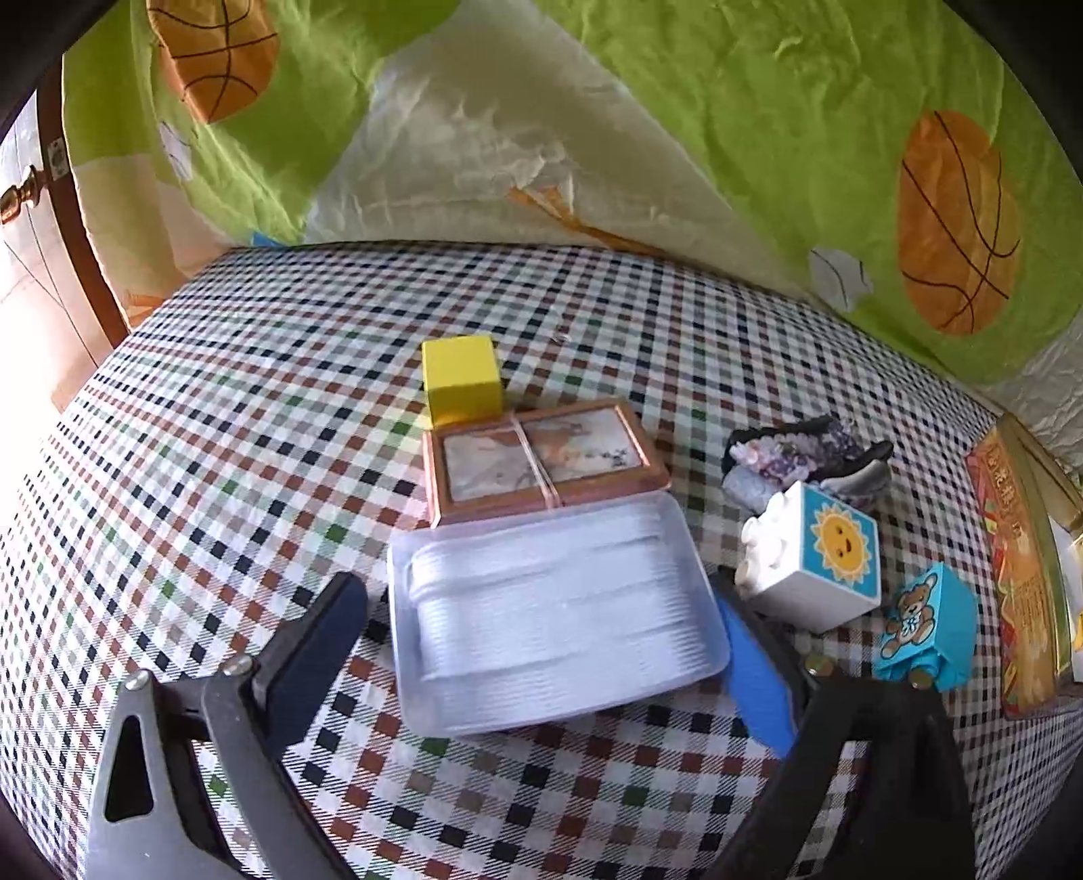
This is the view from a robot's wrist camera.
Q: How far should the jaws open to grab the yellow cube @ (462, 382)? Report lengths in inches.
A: About 1.0 inches, judging by the image.
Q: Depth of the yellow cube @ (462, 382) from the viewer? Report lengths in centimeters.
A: It's roughly 13.0 centimeters from the lens.
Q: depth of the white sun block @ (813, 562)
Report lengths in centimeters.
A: Roughly 9.1 centimeters.
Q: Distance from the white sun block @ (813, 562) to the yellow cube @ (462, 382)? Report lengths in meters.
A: It comes to 0.118 meters.
